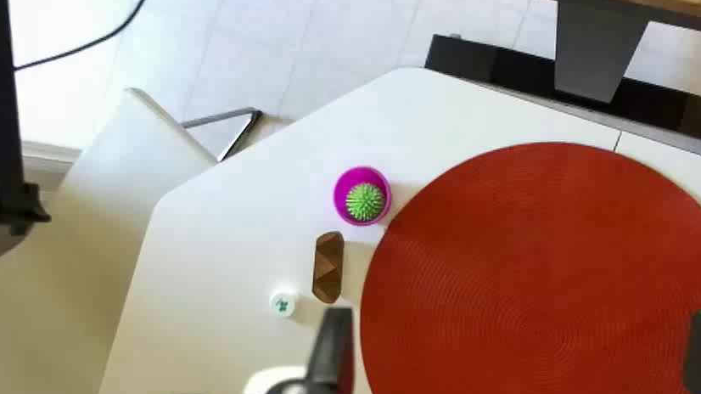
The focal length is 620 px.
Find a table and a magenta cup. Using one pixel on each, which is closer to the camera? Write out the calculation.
Table: at (217, 262), depth ~ 68.9 cm
Magenta cup: at (350, 179), depth ~ 61.3 cm
Depths: 61.3 < 68.9
Closer: magenta cup
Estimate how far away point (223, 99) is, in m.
1.51
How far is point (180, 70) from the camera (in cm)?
152.8
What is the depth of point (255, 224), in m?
0.68
